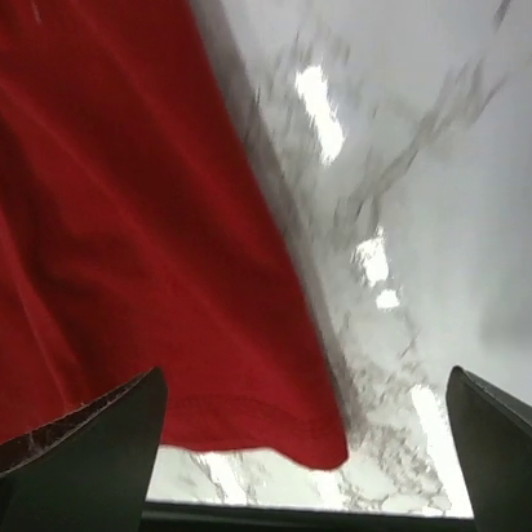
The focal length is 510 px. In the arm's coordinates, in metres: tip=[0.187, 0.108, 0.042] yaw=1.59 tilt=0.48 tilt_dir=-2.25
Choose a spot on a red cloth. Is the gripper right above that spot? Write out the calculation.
Red cloth: at (91, 242)
Spot straight below the gripper: (343, 319)
Offset right in the picture ≈ -0.101 m
Offset up in the picture ≈ 0.016 m
Picture right, in the arm's axes = (cos(yaw), sin(yaw)) = (cos(1.59), sin(1.59)) = (-0.019, 1.000)
Picture up, in the arm's axes = (-sin(yaw), cos(yaw)) = (-1.000, -0.019)
Move = offset right × picture right + offset up × picture up = -0.101 × (-0.019, 1.000) + 0.016 × (-1.000, -0.019) = (-0.014, -0.101) m
Target = tip + move = (0.187, 0.108) + (-0.014, -0.101) = (0.173, 0.007) m
Distance to move = √((-0.014)² + (-0.101)²) = 0.102 m
Lined up (within 0.02 m)? 0.102 ≥ 0.02, so no
